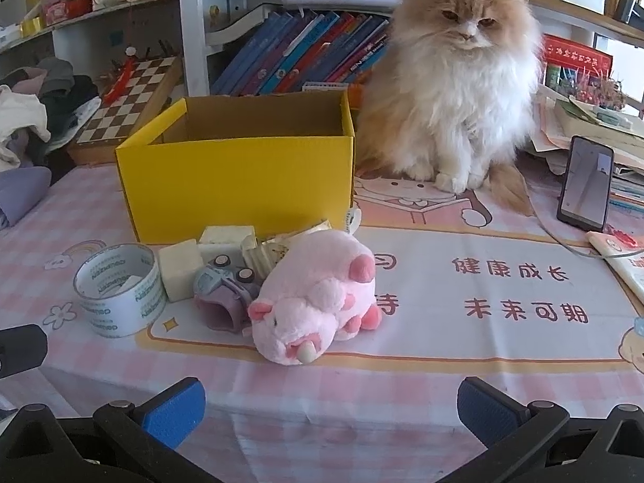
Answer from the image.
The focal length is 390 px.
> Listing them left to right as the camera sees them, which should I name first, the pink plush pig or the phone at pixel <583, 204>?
the pink plush pig
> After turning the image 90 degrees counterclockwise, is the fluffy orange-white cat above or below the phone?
below
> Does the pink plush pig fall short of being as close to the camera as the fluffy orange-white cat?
no
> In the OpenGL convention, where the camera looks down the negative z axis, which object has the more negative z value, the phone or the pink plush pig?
the phone
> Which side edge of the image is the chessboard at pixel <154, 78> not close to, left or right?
right
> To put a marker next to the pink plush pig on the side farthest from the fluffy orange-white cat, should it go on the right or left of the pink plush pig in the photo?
left
